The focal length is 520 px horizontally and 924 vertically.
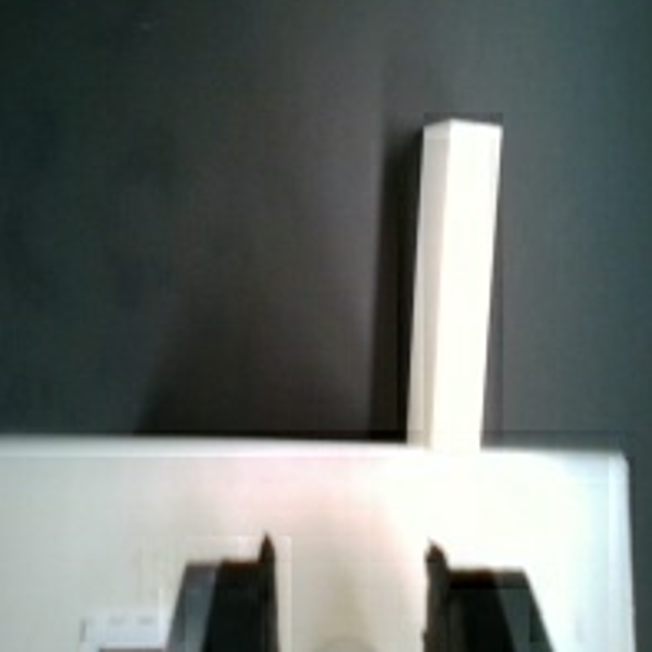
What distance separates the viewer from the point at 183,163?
0.213 meters

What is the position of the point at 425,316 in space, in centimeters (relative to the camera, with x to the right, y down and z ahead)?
(4.2, -0.2, 22.1)

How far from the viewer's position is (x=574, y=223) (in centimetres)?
24.4

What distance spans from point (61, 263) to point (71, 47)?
0.047 metres

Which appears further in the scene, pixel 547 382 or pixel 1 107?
pixel 547 382

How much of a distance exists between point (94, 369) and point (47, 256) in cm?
3.0

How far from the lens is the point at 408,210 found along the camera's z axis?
23.0cm

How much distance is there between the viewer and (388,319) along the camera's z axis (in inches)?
9.16

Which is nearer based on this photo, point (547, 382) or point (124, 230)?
point (124, 230)

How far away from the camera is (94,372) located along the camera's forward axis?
214mm

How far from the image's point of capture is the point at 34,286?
0.681 feet

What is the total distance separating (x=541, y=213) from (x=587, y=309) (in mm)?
36

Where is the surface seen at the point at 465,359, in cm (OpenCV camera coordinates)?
(5.5, 0.7, 20.8)

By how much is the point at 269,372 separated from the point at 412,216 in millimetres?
73

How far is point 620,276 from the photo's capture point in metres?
0.250

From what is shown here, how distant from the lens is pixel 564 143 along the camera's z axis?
0.239 m

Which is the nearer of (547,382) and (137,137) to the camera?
(137,137)

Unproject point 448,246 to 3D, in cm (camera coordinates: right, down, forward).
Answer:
(4.8, -1.7, 20.4)

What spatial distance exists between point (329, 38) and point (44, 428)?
147 millimetres

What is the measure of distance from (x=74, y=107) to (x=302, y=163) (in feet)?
0.297

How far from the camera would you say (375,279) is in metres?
0.230
